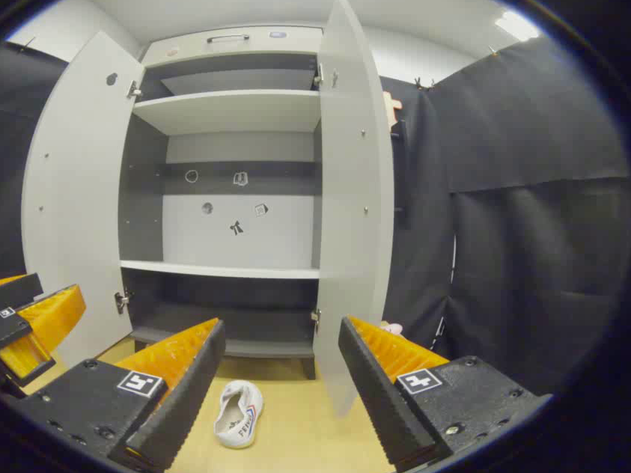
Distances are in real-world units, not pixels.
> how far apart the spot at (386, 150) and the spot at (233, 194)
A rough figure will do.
around 55 centimetres
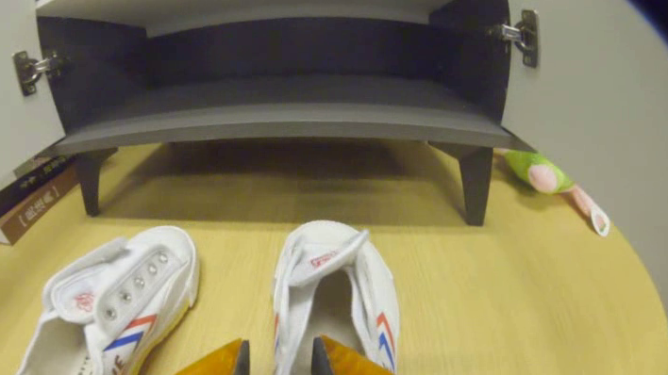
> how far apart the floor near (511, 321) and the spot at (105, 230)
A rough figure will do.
around 51 centimetres
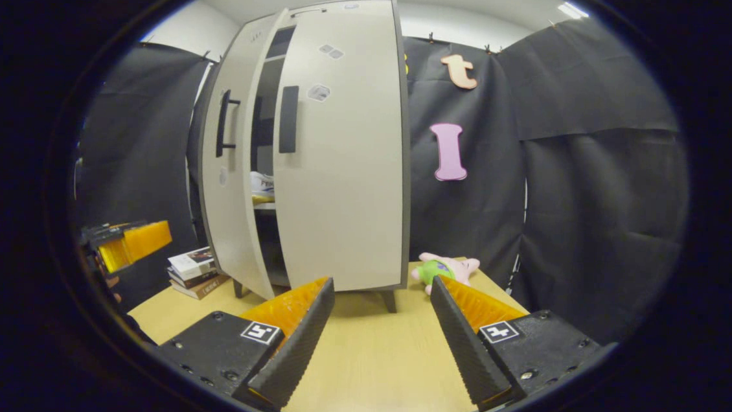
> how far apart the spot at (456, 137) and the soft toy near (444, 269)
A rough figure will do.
around 61 centimetres
